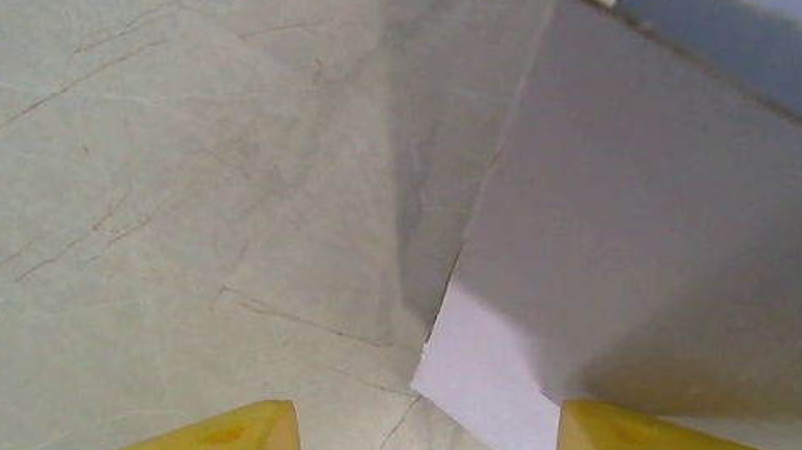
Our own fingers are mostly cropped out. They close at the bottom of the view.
For the next grasp on the paper box at (701, 239), shift left or shift right?
A. left
B. right
B.
